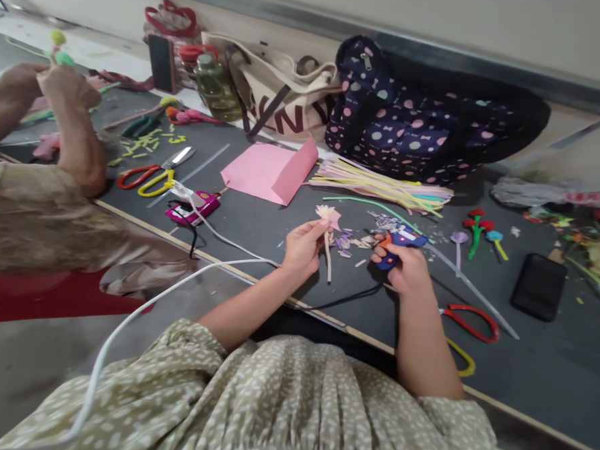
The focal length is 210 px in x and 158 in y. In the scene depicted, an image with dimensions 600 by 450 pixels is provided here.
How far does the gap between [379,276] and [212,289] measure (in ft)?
3.123

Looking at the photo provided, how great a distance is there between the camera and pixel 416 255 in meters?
0.334

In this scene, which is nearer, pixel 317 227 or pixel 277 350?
pixel 277 350

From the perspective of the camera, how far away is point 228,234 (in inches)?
18.47

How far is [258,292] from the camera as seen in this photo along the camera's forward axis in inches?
12.61

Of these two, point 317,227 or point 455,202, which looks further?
point 455,202

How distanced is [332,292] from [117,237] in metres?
0.709

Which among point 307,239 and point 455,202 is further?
point 455,202

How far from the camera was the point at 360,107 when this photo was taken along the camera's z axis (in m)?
0.396

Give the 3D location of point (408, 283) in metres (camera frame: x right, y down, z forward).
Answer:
(0.176, 0.124, 0.329)

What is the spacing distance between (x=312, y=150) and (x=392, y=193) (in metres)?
0.233

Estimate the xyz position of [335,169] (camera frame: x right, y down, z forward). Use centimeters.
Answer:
(8.4, -17.2, 48.5)

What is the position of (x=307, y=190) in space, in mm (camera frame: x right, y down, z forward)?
(21, -113, 518)

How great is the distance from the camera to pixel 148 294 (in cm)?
107.6

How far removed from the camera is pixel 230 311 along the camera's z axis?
1.054ft

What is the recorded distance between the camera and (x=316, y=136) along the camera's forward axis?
0.585 meters

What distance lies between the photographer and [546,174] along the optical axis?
1.423 ft

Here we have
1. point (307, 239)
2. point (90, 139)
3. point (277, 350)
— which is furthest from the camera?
point (90, 139)

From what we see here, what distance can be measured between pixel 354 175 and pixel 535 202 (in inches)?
16.67

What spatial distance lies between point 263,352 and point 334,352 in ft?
0.468

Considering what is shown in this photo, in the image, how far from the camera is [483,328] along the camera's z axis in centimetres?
36.4

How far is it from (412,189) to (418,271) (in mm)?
265

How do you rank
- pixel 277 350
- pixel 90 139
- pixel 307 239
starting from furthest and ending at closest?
pixel 90 139 → pixel 307 239 → pixel 277 350
